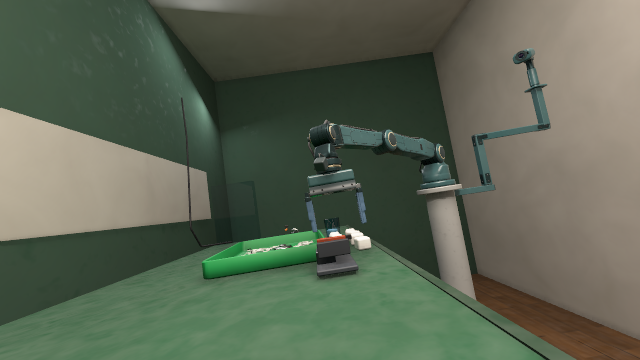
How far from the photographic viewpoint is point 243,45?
7.721 ft

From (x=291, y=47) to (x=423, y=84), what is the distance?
1.478 meters

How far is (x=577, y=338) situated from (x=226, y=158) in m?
2.955

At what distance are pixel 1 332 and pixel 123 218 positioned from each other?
2.545 ft

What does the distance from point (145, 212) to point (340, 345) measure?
1461mm

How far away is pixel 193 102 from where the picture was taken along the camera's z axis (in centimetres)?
224.8

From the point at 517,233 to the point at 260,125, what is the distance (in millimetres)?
2525

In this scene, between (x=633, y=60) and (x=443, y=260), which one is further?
(x=633, y=60)

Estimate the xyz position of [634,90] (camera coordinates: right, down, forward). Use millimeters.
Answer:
(1448, -412, 1221)

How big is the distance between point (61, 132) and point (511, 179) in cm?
268.1

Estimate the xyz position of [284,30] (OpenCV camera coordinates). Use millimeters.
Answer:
(-300, -1262, 2239)

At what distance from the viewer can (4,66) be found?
2.735ft

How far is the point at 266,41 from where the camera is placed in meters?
2.346

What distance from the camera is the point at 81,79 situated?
1122 millimetres

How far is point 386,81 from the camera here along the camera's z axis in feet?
9.542

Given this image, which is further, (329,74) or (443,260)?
(329,74)

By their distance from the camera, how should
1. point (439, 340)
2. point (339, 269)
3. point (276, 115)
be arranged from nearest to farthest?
1. point (439, 340)
2. point (339, 269)
3. point (276, 115)

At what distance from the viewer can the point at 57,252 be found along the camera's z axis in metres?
0.913

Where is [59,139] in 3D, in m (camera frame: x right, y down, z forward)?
(-0.959, -0.149, 0.977)

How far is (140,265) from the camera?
1.311m

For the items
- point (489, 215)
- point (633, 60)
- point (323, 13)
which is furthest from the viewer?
point (489, 215)

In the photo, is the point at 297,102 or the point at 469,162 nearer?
the point at 469,162

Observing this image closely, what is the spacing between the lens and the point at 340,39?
97.57 inches
